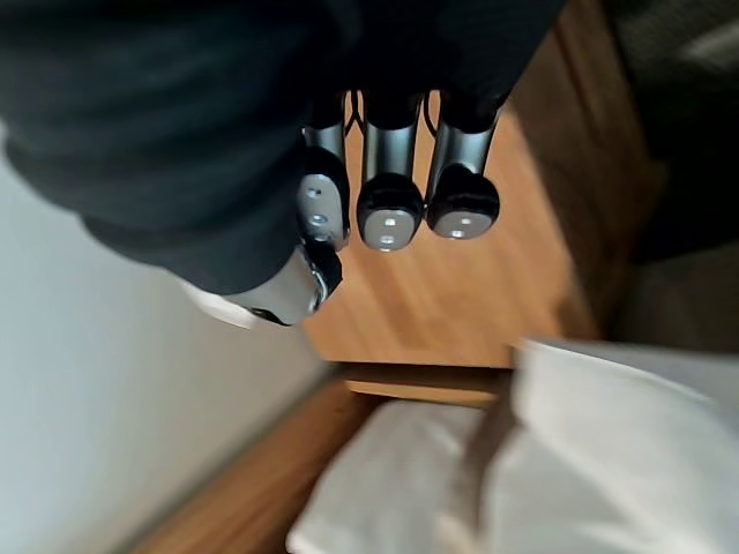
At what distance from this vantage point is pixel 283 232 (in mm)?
76

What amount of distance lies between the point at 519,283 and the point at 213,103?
564mm

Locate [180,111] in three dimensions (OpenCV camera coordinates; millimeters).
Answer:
(-25, -25, 48)

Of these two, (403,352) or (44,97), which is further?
(403,352)

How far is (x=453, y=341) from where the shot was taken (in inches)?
26.50

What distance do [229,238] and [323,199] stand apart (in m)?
0.037

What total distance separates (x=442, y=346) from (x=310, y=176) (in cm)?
64.5

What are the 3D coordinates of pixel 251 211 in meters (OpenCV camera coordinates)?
(-0.021, -0.015, 0.066)

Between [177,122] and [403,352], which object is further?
[403,352]

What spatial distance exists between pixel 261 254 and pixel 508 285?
54.6 cm

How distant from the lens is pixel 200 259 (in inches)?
2.75

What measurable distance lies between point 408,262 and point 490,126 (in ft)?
1.821

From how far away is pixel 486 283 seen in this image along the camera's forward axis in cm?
57.6

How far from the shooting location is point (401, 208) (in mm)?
99

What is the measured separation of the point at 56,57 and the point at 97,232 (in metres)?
0.033

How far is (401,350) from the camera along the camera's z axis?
30.18 inches

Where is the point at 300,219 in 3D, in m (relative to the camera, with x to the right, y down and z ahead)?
(-0.018, -0.021, 0.103)

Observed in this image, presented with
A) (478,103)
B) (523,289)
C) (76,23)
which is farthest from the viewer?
(523,289)

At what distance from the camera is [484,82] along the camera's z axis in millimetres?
80

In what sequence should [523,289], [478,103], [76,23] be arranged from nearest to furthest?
[76,23] → [478,103] → [523,289]

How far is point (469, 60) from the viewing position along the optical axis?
2.91 inches

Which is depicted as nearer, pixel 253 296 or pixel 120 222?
pixel 120 222

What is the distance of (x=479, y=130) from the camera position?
0.093m
